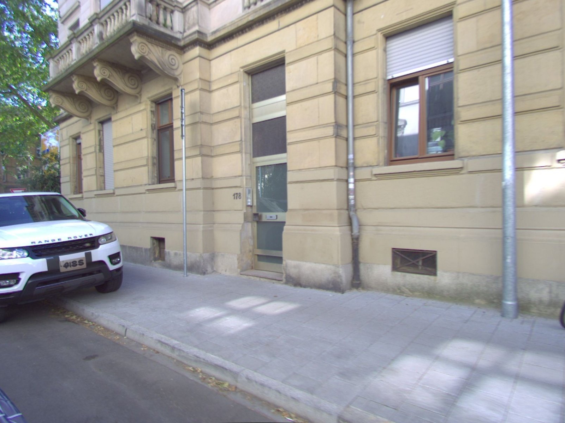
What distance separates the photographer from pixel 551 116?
4.29m

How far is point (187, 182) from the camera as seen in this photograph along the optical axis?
734 cm

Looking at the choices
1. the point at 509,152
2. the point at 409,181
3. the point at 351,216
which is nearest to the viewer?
the point at 509,152

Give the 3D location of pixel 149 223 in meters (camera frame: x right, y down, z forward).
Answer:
(-3.24, 0.29, 8.40)

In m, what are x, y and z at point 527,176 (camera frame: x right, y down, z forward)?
(2.90, -0.41, 4.34)

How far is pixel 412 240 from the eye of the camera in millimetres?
5153

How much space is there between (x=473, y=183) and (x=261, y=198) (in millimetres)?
3693

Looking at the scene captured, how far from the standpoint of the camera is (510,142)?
451cm

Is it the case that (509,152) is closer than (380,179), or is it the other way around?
(509,152)

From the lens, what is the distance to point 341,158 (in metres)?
5.67

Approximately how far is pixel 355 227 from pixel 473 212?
5.37ft

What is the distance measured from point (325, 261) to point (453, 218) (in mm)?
1888

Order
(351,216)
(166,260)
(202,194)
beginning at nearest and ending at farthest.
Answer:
(351,216) < (202,194) < (166,260)

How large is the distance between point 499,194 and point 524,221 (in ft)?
1.68

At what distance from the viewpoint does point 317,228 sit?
575 cm

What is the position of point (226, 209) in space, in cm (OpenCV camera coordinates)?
(-116, -3, 716)

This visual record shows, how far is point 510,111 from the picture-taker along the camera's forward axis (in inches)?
177

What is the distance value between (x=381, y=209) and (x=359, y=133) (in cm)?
127

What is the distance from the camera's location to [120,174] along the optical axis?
9380 mm

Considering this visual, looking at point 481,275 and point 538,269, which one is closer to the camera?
point 538,269

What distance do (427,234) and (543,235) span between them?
1.28 meters

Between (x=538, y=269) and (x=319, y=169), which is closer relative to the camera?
(x=538, y=269)

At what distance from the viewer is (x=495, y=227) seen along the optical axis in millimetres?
4637
